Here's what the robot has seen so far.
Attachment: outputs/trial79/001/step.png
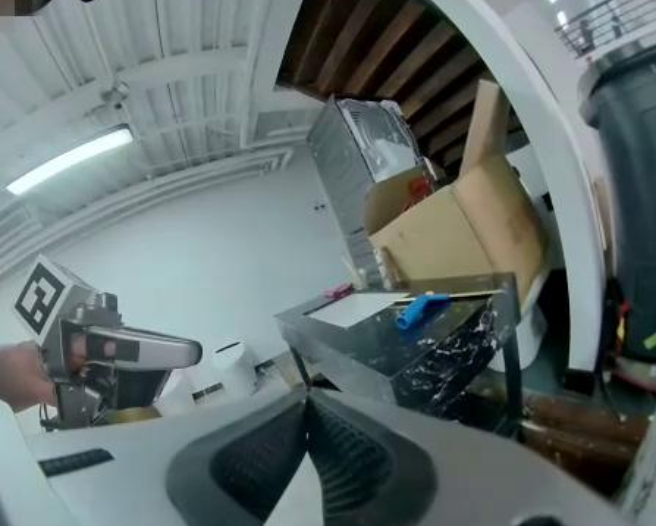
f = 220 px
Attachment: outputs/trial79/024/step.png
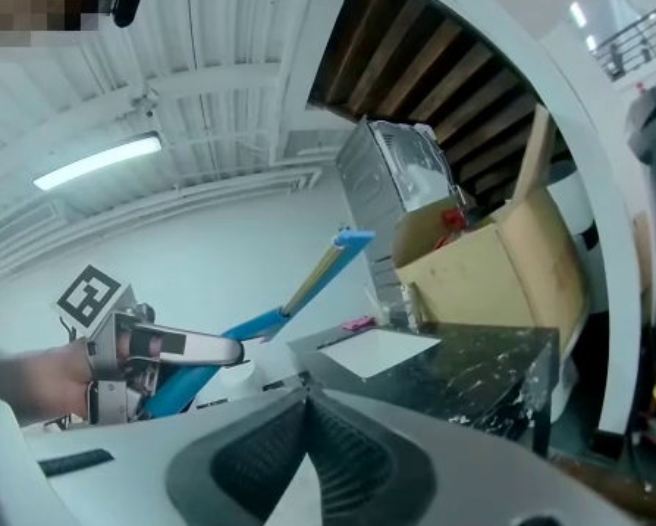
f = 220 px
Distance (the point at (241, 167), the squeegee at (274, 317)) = 2.97 meters.
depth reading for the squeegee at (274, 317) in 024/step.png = 0.22 meters.
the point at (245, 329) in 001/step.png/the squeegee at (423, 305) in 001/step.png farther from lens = The point at (245, 329) in 001/step.png.
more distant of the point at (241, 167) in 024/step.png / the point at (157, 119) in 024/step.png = The point at (241, 167) in 024/step.png.
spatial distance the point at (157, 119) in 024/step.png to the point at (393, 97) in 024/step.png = 1.91 meters.
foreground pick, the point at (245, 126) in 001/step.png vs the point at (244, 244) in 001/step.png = The point at (245, 126) in 001/step.png.
